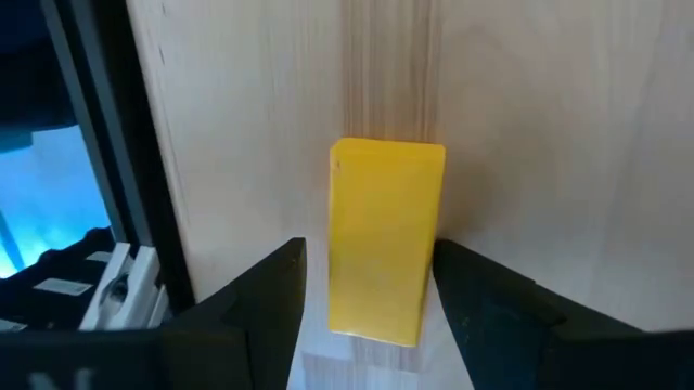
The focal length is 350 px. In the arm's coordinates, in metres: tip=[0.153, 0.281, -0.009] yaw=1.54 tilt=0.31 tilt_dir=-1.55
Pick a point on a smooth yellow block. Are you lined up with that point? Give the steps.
Smooth yellow block: pixel (386, 172)
Going straight down, the gripper lands at: (381, 253)
Error right in the picture: about 0.002 m
Error up in the picture: about 0.030 m
Picture right, in the arm's axes = (cos(yaw), sin(yaw)) = (cos(1.54), sin(1.54)) = (0.031, 1.000)
Picture up, in the arm's axes = (-sin(yaw), cos(yaw)) = (-1.000, 0.031)
Move = error right * picture right + error up * picture up = 0.002 * (0.031, 1.000) + 0.030 * (-1.000, 0.031) = (-0.030, 0.003) m
Target = tip + move = (0.153, 0.281) + (-0.030, 0.003) = (0.123, 0.284) m
Distance to move = sqrt((-0.030)^2 + 0.003^2) = 0.030 m
Lined up (within 0.02 m)? 0.030 >= 0.02, so no
